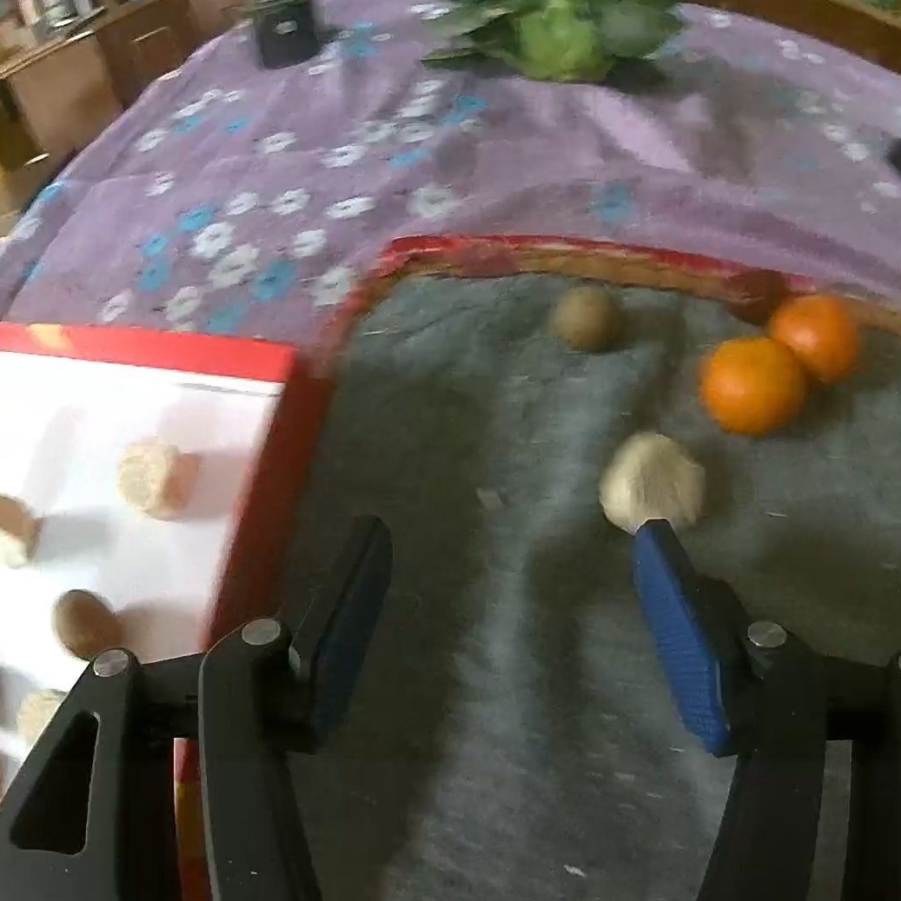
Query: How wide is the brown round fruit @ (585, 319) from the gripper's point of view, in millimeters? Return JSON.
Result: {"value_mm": 23}
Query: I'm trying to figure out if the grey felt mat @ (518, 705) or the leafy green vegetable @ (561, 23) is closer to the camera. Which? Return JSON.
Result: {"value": "grey felt mat"}
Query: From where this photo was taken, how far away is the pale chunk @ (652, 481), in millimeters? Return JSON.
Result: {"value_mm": 142}
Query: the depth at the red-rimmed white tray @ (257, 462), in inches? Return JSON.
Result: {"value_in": 5}
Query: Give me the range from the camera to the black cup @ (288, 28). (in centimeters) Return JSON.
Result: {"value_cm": 32}
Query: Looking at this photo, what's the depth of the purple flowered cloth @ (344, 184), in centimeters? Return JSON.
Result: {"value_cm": 24}
